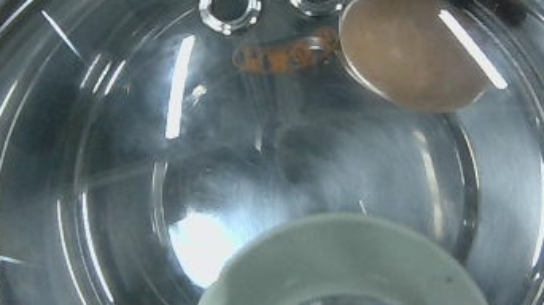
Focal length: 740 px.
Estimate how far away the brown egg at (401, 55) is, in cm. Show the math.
Physical size ≈ 4.7 cm
Edges: (358, 79), (467, 21)
Size in the image = √((467 − 358)² + (79 − 21)²) = 123 px
Depth = focal length × physical size / size in the image = 740 × 4.7 / 123 = 28.3 cm
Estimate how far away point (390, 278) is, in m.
0.161
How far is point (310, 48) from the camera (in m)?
0.281
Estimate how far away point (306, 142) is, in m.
0.299
